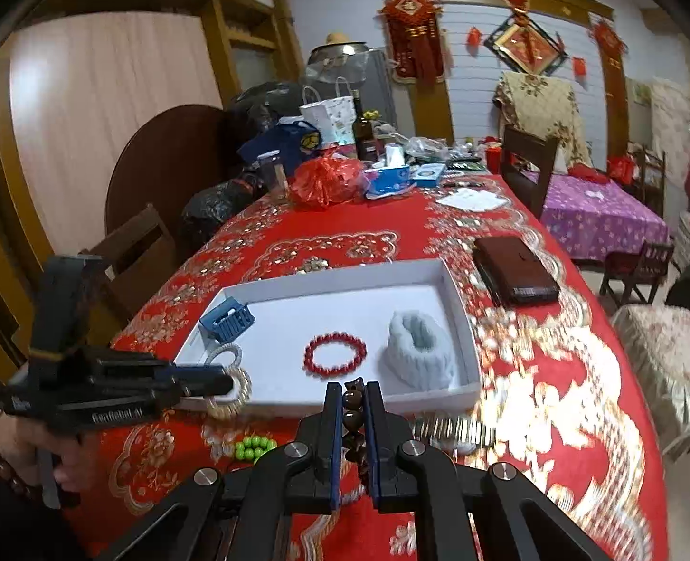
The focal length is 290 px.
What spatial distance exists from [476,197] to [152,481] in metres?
0.810

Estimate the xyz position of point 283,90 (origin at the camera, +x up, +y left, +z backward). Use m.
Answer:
(0.997, 0.312, -1.264)

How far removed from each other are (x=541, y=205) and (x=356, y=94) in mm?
709

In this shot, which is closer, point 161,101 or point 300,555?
point 300,555

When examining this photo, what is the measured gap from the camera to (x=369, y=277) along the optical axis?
40.2cm

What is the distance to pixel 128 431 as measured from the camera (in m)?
0.262

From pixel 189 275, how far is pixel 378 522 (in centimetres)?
62.8

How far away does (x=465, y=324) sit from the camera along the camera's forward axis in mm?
278

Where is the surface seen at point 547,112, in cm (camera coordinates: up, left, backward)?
(163.9, -184.5, -191.3)

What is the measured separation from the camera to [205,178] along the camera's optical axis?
1.307 metres

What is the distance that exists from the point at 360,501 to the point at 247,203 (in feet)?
3.733

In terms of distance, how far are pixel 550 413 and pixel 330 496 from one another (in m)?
0.239

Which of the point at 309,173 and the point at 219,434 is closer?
the point at 219,434

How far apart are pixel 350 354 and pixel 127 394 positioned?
22.6 centimetres

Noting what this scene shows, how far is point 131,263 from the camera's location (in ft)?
2.849

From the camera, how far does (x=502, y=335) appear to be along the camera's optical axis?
0.287 meters

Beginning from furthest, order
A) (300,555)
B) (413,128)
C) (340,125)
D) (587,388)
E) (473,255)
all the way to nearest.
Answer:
(413,128) → (340,125) → (473,255) → (587,388) → (300,555)

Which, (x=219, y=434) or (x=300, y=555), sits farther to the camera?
(x=219, y=434)

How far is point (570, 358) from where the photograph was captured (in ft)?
0.771

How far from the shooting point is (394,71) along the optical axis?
211.3cm

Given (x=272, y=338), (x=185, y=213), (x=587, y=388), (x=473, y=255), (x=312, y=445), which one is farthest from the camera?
(x=185, y=213)

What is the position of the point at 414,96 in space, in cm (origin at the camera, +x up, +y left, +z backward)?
(171.6, -62.2, -226.3)

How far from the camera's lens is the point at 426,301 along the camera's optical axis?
360 millimetres
